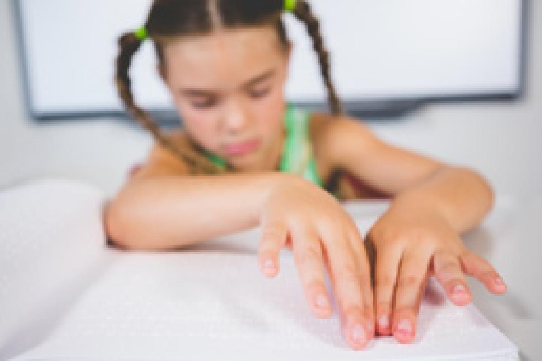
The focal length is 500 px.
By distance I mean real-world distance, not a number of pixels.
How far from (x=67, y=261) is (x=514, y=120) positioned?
1169 millimetres

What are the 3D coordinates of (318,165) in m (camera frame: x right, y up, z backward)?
(0.07, 0.02, -0.71)

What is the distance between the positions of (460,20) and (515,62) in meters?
0.17

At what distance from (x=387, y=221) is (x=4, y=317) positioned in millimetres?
249

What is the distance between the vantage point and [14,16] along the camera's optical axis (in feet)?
4.02

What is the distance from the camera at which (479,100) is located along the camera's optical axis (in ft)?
4.05

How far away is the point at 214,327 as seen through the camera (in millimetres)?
258

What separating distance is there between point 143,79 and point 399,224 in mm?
1018

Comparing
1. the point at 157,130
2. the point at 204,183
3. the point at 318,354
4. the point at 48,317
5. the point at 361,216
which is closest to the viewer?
the point at 318,354

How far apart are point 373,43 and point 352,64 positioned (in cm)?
7

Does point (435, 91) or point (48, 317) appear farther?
point (435, 91)

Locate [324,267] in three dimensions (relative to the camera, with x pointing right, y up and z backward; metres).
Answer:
(0.03, -0.05, -0.29)

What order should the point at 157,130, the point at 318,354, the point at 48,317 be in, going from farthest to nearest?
1. the point at 157,130
2. the point at 48,317
3. the point at 318,354

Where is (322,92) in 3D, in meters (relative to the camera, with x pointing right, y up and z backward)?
(0.13, 0.22, -1.24)

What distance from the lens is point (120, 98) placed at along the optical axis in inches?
25.2

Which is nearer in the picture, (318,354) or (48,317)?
(318,354)

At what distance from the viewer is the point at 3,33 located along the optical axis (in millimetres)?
1250

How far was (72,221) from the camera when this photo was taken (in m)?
0.40

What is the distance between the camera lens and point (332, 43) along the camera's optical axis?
3.99ft

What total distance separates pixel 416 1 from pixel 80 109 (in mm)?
867

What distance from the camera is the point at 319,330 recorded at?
255 mm

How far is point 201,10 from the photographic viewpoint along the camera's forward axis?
0.53m
